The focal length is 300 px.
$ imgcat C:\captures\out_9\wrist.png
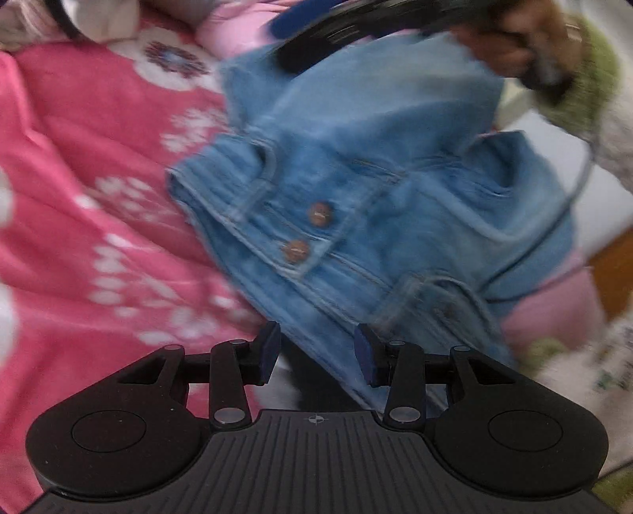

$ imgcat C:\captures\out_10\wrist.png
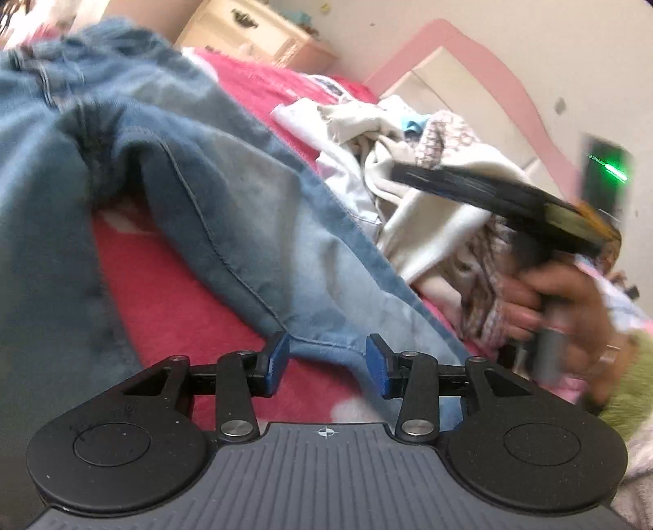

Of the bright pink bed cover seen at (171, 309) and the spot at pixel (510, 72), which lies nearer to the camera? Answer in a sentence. In this photo, of the bright pink bed cover seen at (171, 309) and the spot at pixel (510, 72), the one closer to the camera is the bright pink bed cover seen at (171, 309).
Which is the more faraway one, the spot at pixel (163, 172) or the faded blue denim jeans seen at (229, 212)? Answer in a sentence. Comparing how far the spot at pixel (163, 172) and the faded blue denim jeans seen at (229, 212) are from the camera, the farther is the faded blue denim jeans seen at (229, 212).
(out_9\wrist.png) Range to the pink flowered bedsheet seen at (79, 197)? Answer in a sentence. The pink flowered bedsheet seen at (79, 197) is at a depth of 15.0 cm.
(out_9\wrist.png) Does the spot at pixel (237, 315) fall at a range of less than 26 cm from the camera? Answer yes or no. Yes.
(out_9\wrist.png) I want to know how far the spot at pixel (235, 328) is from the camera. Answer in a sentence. The z-distance from the camera to the spot at pixel (235, 328) is 19.0 cm.
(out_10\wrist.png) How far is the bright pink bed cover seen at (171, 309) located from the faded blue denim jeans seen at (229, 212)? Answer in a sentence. distance from the bright pink bed cover seen at (171, 309) to the faded blue denim jeans seen at (229, 212) is roughly 6.0 cm
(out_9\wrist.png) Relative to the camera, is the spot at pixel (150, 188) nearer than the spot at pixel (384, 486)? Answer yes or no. No.
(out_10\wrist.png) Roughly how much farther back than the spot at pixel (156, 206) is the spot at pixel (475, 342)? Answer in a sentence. The spot at pixel (475, 342) is more remote from the camera than the spot at pixel (156, 206) by 23.2 cm.
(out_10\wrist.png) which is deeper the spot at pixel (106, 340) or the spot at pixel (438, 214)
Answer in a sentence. Given the spot at pixel (106, 340) and the spot at pixel (438, 214), the farther one from the lens is the spot at pixel (438, 214).
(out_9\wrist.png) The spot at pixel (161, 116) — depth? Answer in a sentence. Looking through the camera, the spot at pixel (161, 116) is about 24.4 cm away.
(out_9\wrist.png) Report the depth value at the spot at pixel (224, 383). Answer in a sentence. Measured from the camera, the spot at pixel (224, 383) is 7.5 cm away.
